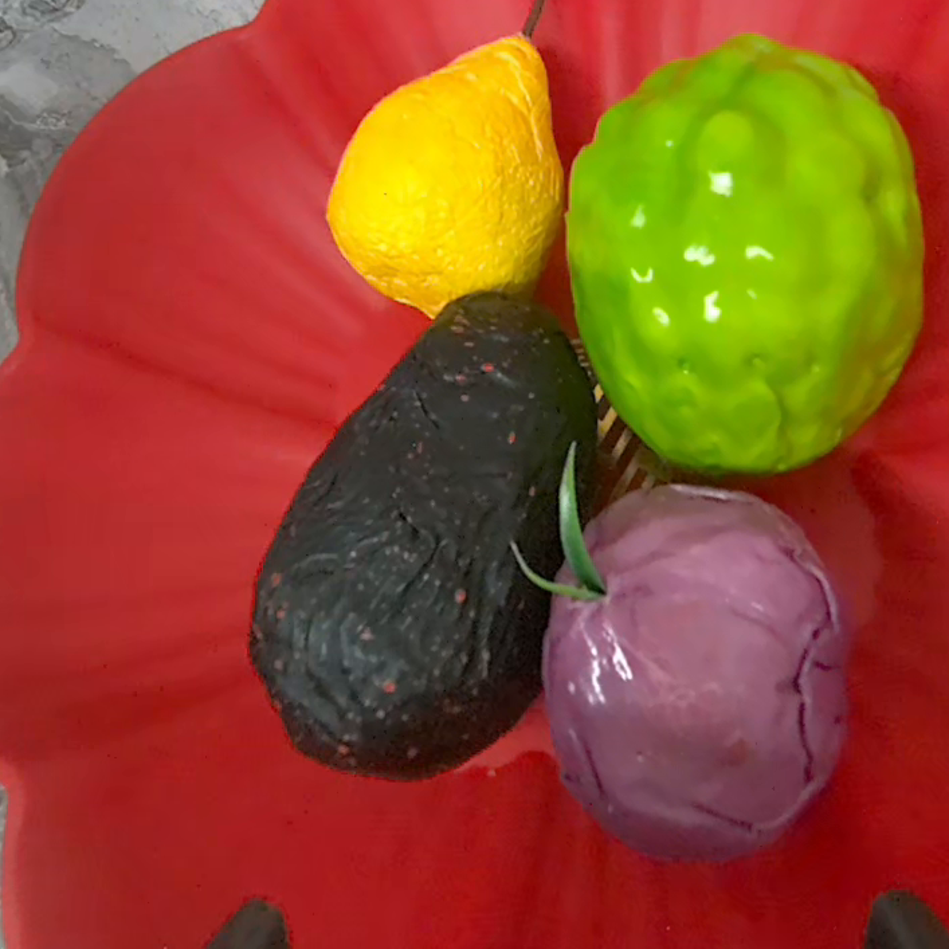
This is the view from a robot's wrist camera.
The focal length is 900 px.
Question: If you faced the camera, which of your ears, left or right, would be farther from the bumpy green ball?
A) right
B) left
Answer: A)

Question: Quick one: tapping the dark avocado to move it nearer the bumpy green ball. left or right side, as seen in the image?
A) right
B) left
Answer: B)

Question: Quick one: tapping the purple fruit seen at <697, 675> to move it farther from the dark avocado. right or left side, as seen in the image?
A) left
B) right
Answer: A)

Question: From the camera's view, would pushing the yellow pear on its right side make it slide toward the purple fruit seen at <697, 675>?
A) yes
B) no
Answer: B)

